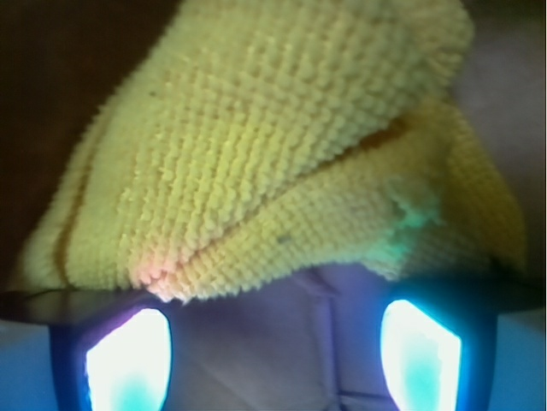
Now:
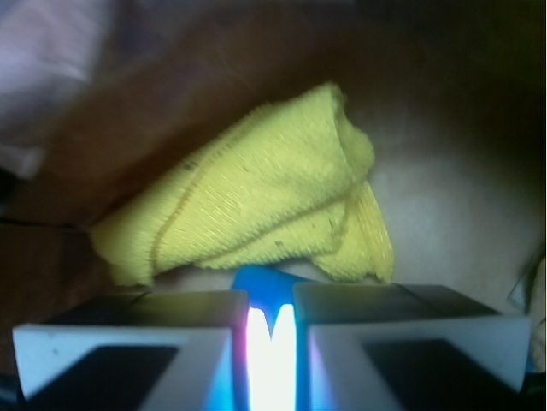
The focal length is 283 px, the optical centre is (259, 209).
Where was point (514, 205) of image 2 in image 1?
out of view
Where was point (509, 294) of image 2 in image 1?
out of view
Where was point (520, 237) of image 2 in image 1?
out of view
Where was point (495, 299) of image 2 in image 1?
out of view
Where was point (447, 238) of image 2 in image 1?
out of view
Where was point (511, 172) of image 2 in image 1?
out of view
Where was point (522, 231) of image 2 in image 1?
out of view
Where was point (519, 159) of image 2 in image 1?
out of view
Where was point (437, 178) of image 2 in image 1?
[521, 56]
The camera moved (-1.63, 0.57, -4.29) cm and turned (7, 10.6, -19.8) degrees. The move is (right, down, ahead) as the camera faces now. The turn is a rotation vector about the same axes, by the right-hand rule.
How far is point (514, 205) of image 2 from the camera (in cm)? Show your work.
Same point in image 1: out of view, so can't triangulate
Depth ≈ 10.8 cm
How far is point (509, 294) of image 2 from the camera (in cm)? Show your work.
Same point in image 1: out of view, so can't triangulate
Depth ≈ 10.4 cm
